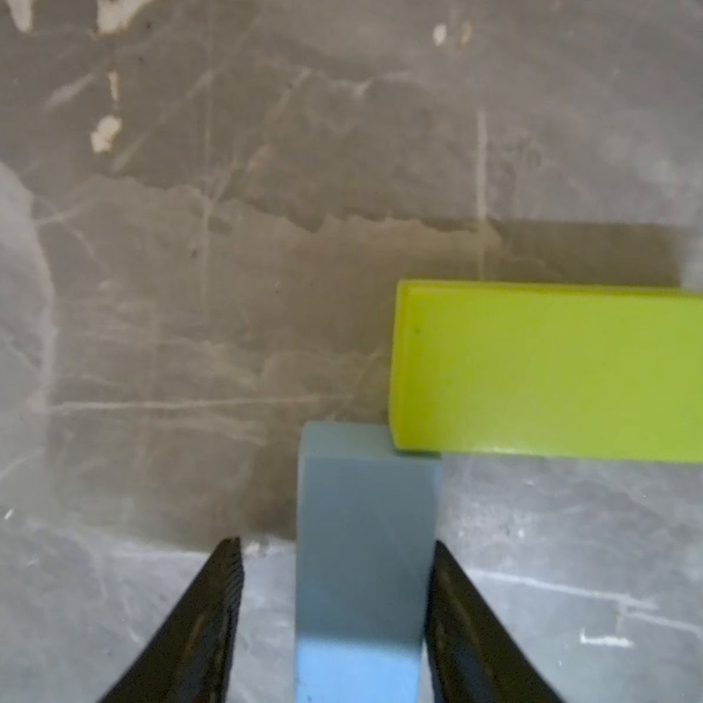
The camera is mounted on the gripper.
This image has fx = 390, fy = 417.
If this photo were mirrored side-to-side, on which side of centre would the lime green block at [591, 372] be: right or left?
left
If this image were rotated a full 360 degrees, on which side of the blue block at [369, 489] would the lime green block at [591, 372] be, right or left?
right
